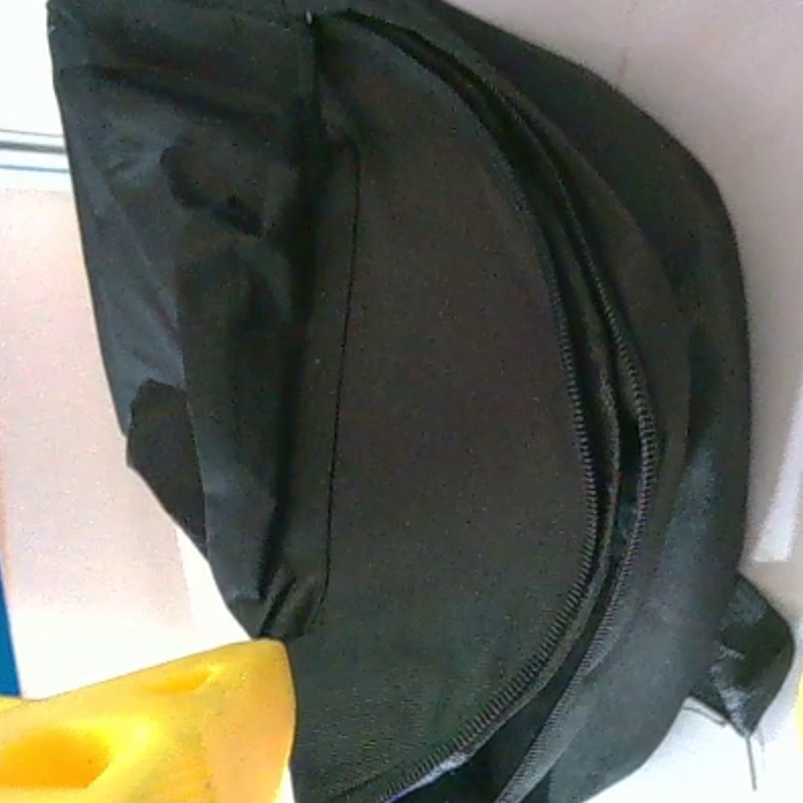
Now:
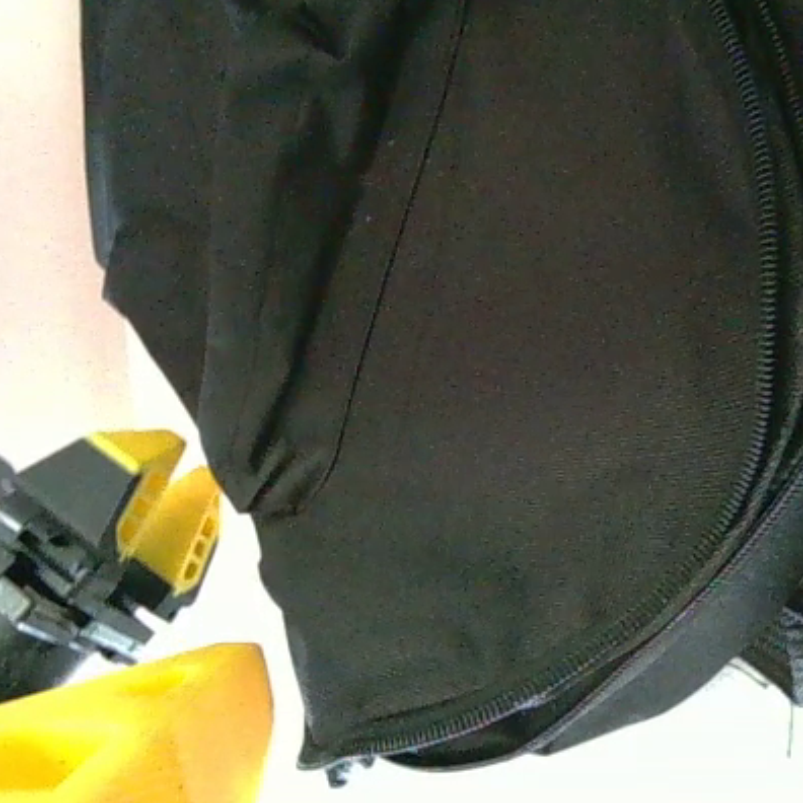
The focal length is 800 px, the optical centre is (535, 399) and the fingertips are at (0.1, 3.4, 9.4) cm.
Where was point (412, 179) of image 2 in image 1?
[342, 327]
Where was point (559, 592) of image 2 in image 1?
[476, 661]
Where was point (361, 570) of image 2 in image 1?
[341, 675]
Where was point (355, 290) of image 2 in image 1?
[317, 425]
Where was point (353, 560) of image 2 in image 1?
[337, 667]
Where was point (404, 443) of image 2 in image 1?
[372, 555]
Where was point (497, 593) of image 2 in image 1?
[435, 672]
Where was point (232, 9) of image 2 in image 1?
[181, 208]
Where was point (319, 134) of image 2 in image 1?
[262, 300]
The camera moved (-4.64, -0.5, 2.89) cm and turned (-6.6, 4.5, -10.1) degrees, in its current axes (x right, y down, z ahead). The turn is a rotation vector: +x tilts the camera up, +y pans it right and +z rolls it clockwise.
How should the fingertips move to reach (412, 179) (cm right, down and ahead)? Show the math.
Match in image 1: (342, 327)
Lens distortion: small
With the camera's turn undone = (342, 327) rotated by (6.6, -4.5, 10.1) degrees = (295, 190)
Parallax in x = 295 - 412 = -117 px
Pixels from centre = 295 - 535 = -240 px
Depth = (focal length * move right - pixels from centre * move ahead) / parallax = (800 * (-4.64) - (-240) * 2.89) / (-117) = (-3712 - (-693.6)) / (-117) = -3018.4 / (-117) = 25.8 cm
Right of the camera = (x - centre x) * depth / focal length = (412 - 535) * 25.8 / 800 = -4.0 cm
Down from the camera = (y - centre y) * depth / focal length = (179 - 399) * 25.8 / 800 = -7.1 cm
Offset = (right, down, depth) - fingertips = (-4.0, -7.1, 25.8) - (0.1, 3.4, 9.4) = (-4.1, -10.5, 16.4) cm
If I closed now, would that point be between the fingertips? no
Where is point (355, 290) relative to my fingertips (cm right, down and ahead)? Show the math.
Match in image 1: (317, 425)
Lens distortion: small
With the camera's turn undone = (317, 425) rotated by (6.6, -4.5, 10.1) degrees = (254, 287)
Parallax in x = 254 - 355 = -101 px
Pixels from centre = 254 - 535 = -281 px
Depth = (focal length * move right - pixels from centre * move ahead) / parallax = (800 * (-4.64) - (-281) * 2.89) / (-101) = (-3712 - (-812.09)) / (-101) = -2899.91 / (-101) = 28.7 cm
Right of the camera = (x - centre x) * depth / focal length = (355 - 535) * 28.7 / 800 = -6.5 cm
Down from the camera = (y - centre y) * depth / focal length = (290 - 399) * 28.7 / 800 = -3.9 cm
Offset = (right, down, depth) - fingertips = (-6.5, -3.9, 28.7) - (0.1, 3.4, 9.4) = (-6.6, -7.3, 19.3) cm
If I closed now, would that point be between the fingertips? no
